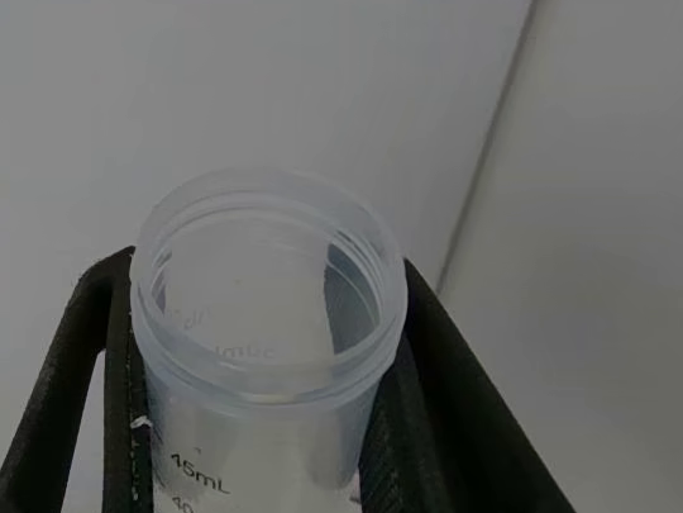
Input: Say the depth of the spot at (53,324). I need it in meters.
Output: 0.310 m.
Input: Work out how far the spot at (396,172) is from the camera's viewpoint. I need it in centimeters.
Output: 31.4 cm.
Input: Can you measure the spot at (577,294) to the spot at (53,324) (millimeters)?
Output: 188 mm.
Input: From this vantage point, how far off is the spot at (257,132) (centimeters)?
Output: 28.4 cm.
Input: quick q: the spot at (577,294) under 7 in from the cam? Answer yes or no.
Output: No.
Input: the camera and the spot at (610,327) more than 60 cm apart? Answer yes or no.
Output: No.
